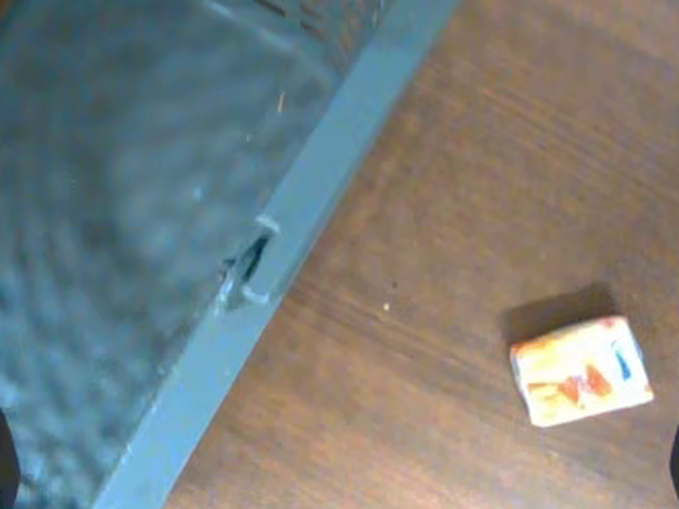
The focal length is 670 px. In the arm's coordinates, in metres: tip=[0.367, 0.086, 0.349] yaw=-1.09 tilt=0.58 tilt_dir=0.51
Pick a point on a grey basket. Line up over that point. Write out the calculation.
Grey basket: pixel (62, 40)
Going straight down, the gripper lands at: (356, 322)
Error right in the image ≈ -0.201 m
Error up in the image ≈ 0.187 m
Image right, in the arm's axes = (cos(yaw), sin(yaw)) = (cos(-1.09), sin(-1.09)) = (0.462, -0.887)
Image up, in the arm's axes = (-sin(yaw), cos(yaw)) = (0.887, 0.462)
Move = error right × image right + error up × image up = -0.201 × (0.462, -0.887) + 0.187 × (0.887, 0.462) = (0.073, 0.265) m
Goal = tip + move = (0.367, 0.086) + (0.073, 0.265) = (0.440, 0.351) m
Distance to move = √(0.073² + 0.265²) = 0.275 m
Lined up before moving (within 0.02 m)? 0.275 ≥ 0.02, so no
